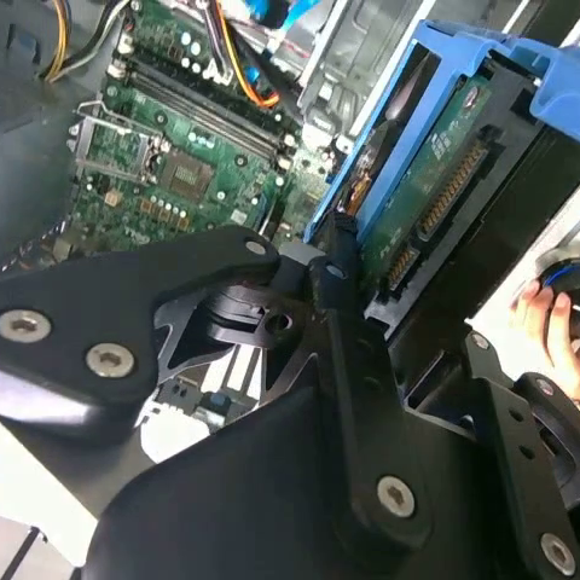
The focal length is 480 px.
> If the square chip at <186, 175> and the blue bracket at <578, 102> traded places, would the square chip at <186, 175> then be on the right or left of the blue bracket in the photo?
right
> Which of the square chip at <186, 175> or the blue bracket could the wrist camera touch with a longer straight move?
the square chip
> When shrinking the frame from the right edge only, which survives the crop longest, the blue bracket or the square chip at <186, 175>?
the square chip
